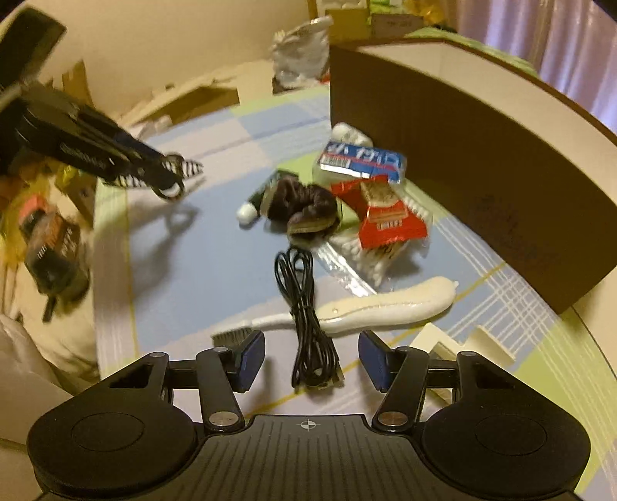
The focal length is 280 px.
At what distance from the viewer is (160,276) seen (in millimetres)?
221

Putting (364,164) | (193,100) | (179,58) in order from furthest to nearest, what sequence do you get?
1. (179,58)
2. (193,100)
3. (364,164)

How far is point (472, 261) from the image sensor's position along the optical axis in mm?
219

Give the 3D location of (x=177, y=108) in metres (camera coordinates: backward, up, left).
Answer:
(-0.853, 0.576, 0.473)

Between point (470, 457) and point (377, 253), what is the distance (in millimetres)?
168

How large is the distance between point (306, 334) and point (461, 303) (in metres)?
0.123

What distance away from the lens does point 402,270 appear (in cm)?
21.7

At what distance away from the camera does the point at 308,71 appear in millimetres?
971

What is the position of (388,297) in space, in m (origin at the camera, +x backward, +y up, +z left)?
(-0.188, -0.021, -0.053)

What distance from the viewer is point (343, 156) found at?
0.830ft

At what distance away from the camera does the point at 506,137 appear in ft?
0.519

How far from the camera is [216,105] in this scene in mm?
773

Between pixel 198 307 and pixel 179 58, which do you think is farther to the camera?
pixel 179 58

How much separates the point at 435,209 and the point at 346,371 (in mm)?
175

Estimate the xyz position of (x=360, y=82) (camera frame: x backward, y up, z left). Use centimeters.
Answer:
(-24.8, 18.9, -5.3)

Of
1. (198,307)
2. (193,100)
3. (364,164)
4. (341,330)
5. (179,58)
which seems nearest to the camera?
(341,330)

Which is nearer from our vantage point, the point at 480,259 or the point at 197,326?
the point at 197,326

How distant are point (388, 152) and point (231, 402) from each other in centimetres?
26.2

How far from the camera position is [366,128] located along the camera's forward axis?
286 mm

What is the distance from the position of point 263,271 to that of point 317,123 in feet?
0.774

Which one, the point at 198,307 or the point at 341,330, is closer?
the point at 341,330

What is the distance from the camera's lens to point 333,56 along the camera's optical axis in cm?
25.2

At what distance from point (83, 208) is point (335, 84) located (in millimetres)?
718
